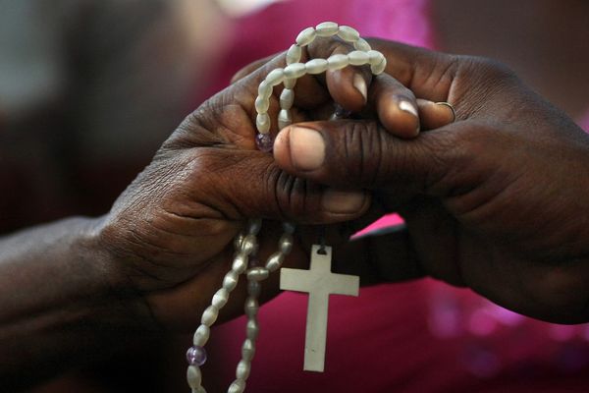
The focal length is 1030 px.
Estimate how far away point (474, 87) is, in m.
0.36
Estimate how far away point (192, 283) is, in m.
0.38
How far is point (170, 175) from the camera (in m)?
0.36
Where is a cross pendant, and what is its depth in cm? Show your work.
Pixel: (317, 300)
Endpoints: (314, 370), (320, 247)
Size in pixels = √((320 - 314)² + (370 - 247)²) = 123 px
Physical size ≈ 4.4 cm
Distance from the camera = focal length · physical size / size in pixels = 1030 · 4.4 / 123 = 36.8 cm
